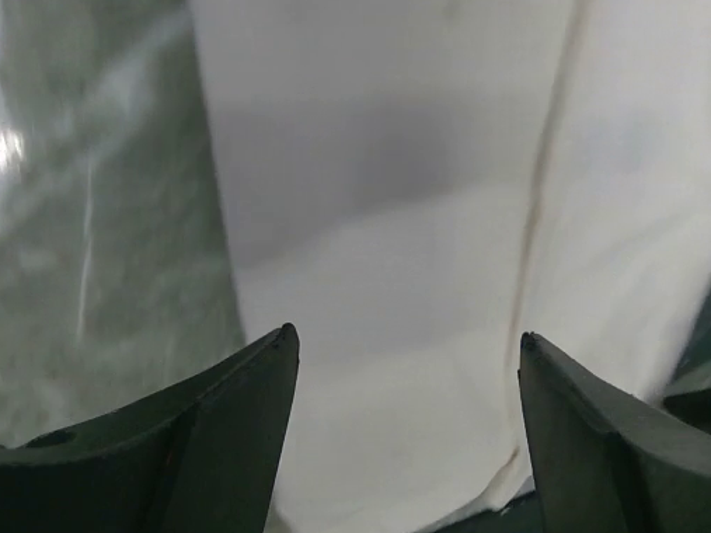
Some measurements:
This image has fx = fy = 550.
Prompt: How far forward must the end effector still travel before its fingertips draw even with the cloth located at 389,76?
Response: It's 0.073 m.

Prompt: Determine whether the gripper is lined up with the cloth located at 389,76 to a tolerance of 0.016 m. Write 1 for yes and 0 for no.
Response: 0

